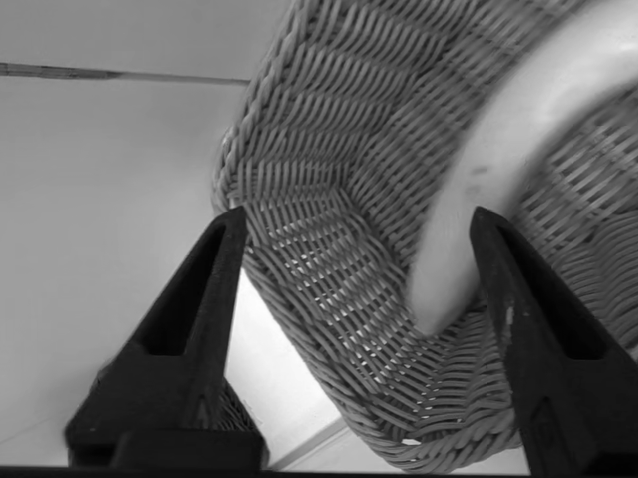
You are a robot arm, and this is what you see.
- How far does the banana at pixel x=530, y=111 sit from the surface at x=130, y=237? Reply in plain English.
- About 23.3 cm.
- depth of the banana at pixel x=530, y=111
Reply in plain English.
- Depth: 17.3 cm.
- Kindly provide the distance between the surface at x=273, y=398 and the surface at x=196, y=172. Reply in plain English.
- Best guess: 25.0 cm.
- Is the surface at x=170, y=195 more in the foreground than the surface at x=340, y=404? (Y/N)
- N
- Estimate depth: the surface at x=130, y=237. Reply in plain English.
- Somewhere near 27.5 cm.
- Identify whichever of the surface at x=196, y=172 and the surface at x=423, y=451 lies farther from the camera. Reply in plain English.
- The farther one is the surface at x=196, y=172.
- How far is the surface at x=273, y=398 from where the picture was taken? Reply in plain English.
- 41.8 cm or so.
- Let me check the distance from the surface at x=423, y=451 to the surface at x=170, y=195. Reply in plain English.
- About 19.7 cm, straight-line.
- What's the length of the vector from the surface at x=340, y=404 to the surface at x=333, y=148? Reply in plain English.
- ~15.0 cm
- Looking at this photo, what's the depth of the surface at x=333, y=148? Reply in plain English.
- That's 27.1 cm.
